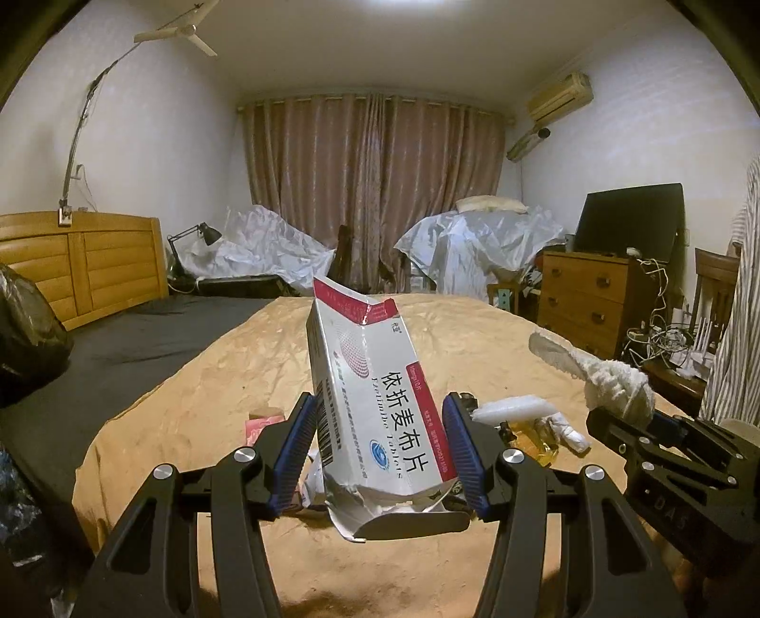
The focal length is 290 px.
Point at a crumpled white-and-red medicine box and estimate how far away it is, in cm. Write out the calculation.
Position in the image: (375, 404)
Endpoints: (317, 422), (430, 392)
Size in the image = sqrt((430 - 317)^2 + (422 - 392)^2) = 117 px
Real size: about 5.0 cm
Depth = focal length * real size / size in the image = 290 * 5.0 / 117 = 12.4 cm
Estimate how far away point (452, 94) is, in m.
2.293
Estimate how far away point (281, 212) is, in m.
2.563
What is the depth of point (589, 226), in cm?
153.3
